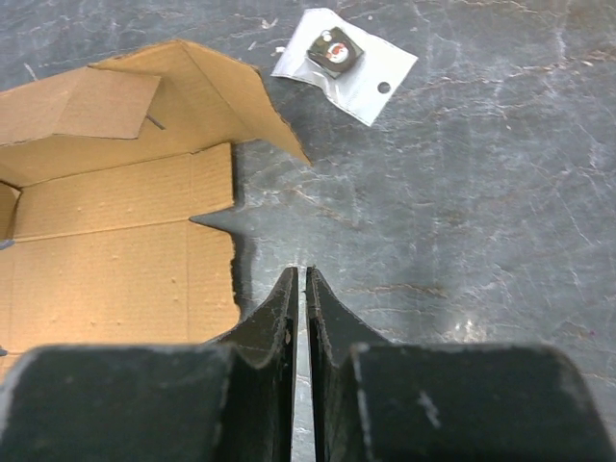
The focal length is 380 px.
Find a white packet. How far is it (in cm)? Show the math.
Position in the image: (383, 64)
Opposite edges: (327, 97), (363, 30)
Size in the image = √((363 - 327)² + (97 - 30)²) = 76 px
Actual size ≈ 4.8 cm
Depth = focal length × actual size / size in the image = 380 × 4.8 / 76 = 24.0 cm
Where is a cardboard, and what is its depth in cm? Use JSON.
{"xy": [99, 244], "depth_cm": 28.6}
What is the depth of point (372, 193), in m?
0.23
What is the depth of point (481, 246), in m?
0.20
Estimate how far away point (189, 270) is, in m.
0.26
